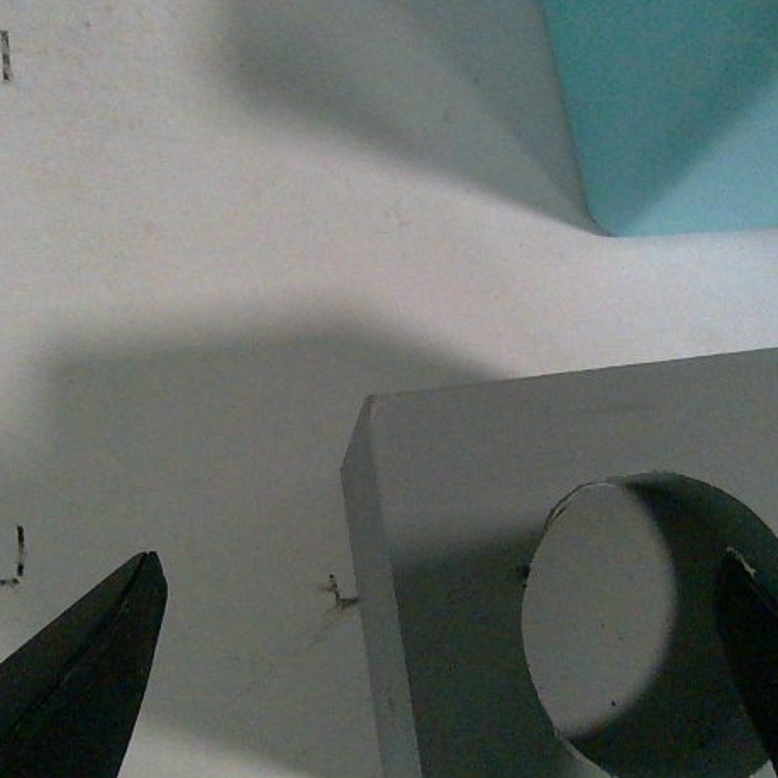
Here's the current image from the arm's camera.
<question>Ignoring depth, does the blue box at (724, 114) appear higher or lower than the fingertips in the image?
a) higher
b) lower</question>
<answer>a) higher</answer>
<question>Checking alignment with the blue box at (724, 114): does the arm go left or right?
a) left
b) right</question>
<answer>b) right</answer>
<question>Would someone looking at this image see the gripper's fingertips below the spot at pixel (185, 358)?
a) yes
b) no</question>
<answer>a) yes</answer>
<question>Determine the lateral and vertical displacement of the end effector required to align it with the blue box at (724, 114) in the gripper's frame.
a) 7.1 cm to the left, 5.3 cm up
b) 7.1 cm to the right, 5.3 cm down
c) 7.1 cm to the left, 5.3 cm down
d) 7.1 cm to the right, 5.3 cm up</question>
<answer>d) 7.1 cm to the right, 5.3 cm up</answer>
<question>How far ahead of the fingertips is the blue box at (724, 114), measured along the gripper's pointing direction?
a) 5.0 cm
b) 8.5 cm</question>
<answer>b) 8.5 cm</answer>
